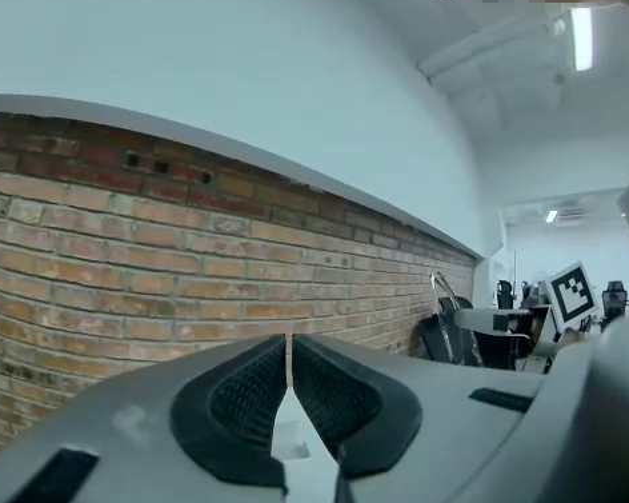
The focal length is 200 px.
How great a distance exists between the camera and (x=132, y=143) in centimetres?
33.1

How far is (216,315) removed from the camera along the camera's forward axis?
48.0cm

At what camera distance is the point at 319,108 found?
0.523m

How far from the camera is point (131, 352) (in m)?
0.341

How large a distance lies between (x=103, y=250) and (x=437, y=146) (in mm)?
1734

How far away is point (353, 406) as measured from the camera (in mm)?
70

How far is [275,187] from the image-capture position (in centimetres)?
58.8

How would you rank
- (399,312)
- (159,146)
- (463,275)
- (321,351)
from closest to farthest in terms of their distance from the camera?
(321,351), (159,146), (399,312), (463,275)

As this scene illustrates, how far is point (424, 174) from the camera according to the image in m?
0.972

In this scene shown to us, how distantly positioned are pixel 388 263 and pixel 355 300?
27.9 cm

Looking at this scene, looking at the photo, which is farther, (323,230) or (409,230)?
(409,230)

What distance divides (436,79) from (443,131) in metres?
0.520

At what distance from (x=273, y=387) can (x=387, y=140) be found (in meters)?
0.900

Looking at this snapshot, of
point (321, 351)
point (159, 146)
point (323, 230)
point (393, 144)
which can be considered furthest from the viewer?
point (393, 144)

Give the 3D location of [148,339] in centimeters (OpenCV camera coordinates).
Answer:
(-39.1, 22.4, 37.1)

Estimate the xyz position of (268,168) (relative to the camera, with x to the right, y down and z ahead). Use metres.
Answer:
(-0.124, -0.230, 0.518)

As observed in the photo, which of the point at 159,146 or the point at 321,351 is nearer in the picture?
the point at 321,351

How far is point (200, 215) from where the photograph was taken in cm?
45.3

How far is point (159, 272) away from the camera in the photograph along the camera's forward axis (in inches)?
15.46

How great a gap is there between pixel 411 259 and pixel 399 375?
1157mm

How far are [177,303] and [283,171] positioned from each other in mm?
448

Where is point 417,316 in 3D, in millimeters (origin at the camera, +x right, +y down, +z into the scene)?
(637, 402, 1179)
